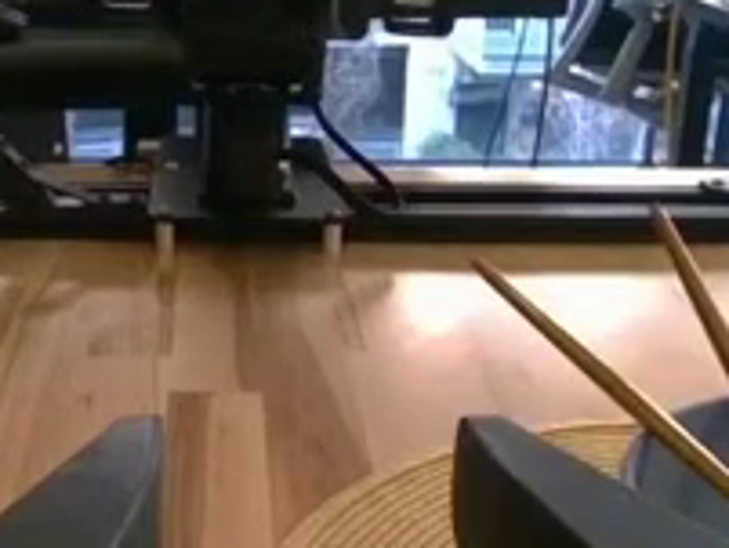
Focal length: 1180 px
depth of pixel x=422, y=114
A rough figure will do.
336 centimeters or so.
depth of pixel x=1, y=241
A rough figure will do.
72 centimeters or so.
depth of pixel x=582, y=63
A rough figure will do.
315 centimeters or so.
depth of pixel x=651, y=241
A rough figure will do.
80 centimeters or so.
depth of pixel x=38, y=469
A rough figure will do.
47 centimeters or so.
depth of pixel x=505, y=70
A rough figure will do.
334 centimeters or so.
